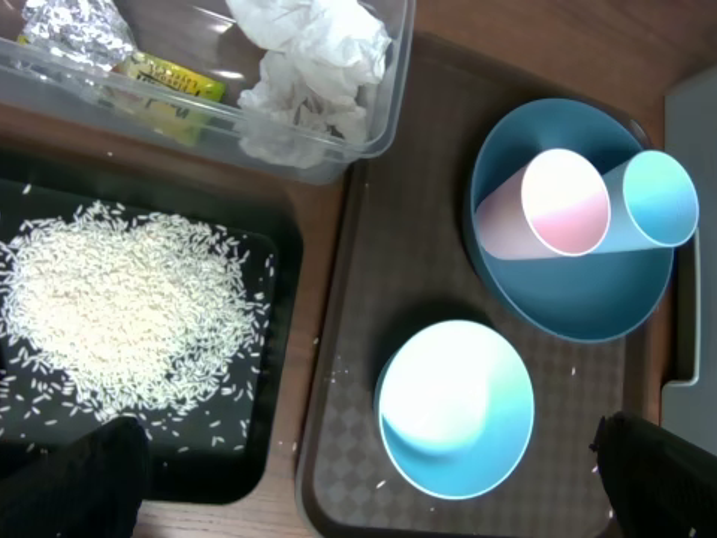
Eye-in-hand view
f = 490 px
**Question:** hey, in this photo is the light-blue cup near (453, 390) on the left or right side of the paper near (324, 38)?
**Answer:** right

**Question:** As seen in the frame, should the paper near (324, 38) be carried up or down to reach the light-blue cup near (453, 390)?
**Answer:** down

**Question:** To bring the paper near (324, 38) over to the pale pink cup near (550, 223), does the robot need to move it down or up in the image?
**Answer:** down

**Question:** If the robot picked up the paper near (324, 38), would it need to carry it left or right to reach the pale pink cup near (550, 223)?
**Answer:** right

**Question:** With a forward move of 46 cm, do the fingertips end up beyond where they'd be level with the light-blue cup near (453, 390)?
**Answer:** yep

